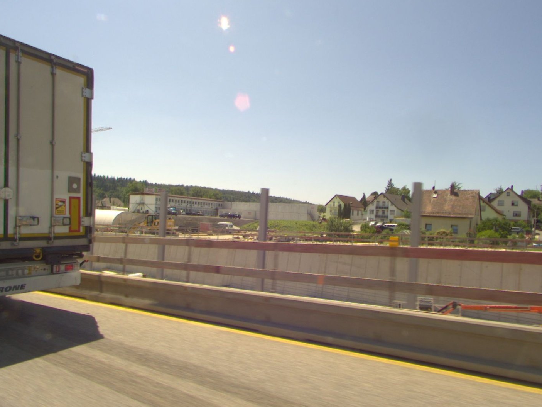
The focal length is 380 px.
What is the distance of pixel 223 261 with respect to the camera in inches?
1602

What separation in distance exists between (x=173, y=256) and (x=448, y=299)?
97.6 feet

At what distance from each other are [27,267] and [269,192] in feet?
26.6

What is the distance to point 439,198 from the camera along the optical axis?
208ft

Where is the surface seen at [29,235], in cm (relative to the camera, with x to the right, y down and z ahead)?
(-330, 42, 510)

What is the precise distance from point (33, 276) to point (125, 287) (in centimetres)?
169

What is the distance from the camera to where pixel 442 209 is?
61.3 meters

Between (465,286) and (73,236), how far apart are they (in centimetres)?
2924

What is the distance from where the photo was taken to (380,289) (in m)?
31.5

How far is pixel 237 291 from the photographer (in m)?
38.0

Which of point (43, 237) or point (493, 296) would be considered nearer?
point (43, 237)

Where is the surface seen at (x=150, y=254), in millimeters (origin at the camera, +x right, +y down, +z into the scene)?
(-15006, 6086, 46646)

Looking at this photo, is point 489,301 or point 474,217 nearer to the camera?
point 489,301

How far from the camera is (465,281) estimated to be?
93.6 feet

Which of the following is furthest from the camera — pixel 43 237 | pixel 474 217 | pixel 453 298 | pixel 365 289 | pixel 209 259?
pixel 474 217

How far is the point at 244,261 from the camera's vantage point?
39.2 metres

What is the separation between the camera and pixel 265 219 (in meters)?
13.0

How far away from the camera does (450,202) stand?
203 ft

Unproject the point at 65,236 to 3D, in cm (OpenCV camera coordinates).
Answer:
(-305, 47, 553)

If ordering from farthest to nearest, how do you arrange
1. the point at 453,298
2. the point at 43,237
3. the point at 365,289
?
the point at 365,289 → the point at 453,298 → the point at 43,237

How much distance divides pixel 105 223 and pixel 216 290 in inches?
1164

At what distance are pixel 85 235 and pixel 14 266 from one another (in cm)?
157

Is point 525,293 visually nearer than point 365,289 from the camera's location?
Yes
